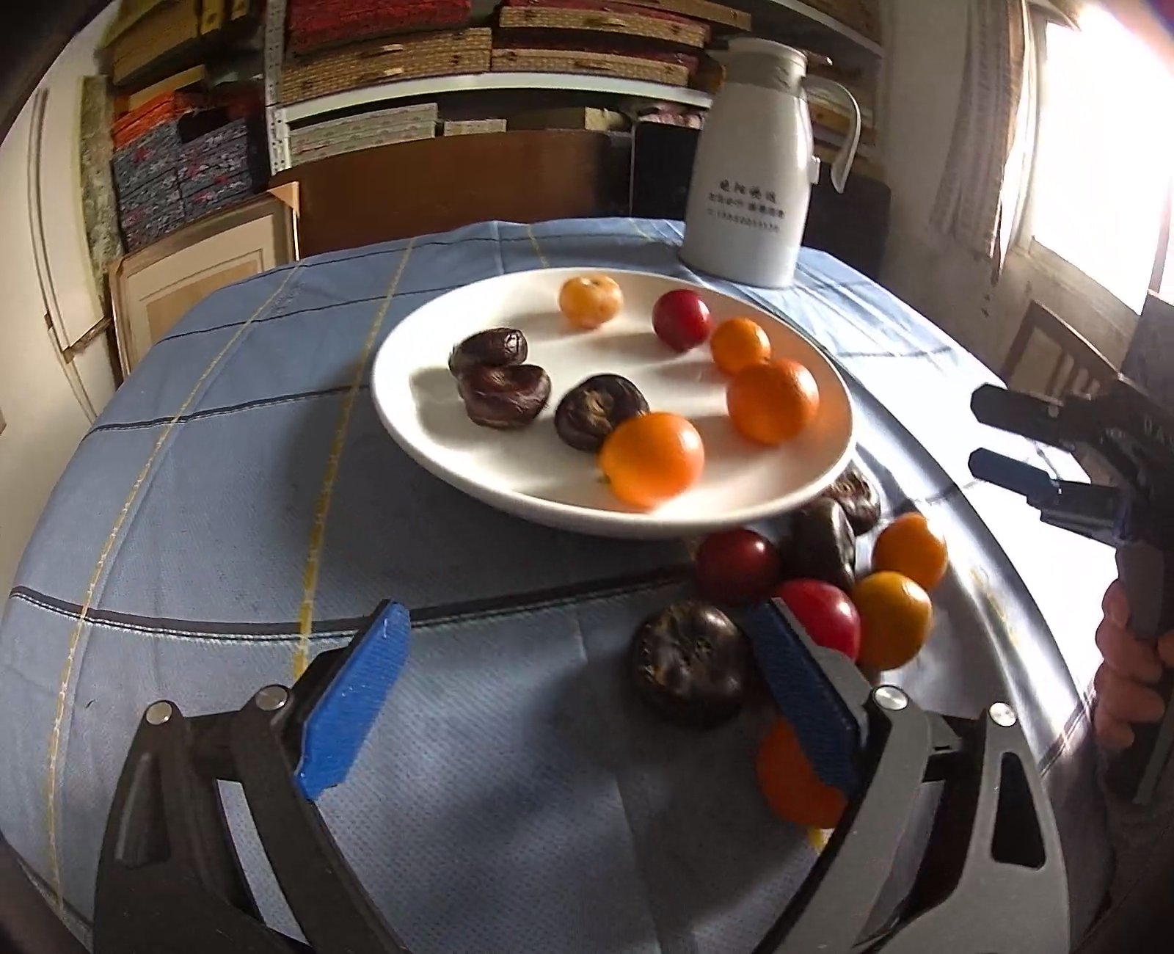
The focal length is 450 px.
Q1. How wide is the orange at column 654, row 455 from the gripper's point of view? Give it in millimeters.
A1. Around 39 mm

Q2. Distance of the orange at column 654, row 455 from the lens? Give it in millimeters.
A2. Around 165 mm

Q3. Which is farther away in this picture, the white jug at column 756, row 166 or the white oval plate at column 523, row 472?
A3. The white jug

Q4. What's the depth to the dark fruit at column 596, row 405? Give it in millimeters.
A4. Around 199 mm

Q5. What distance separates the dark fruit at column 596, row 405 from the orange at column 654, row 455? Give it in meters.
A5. Around 0.046 m

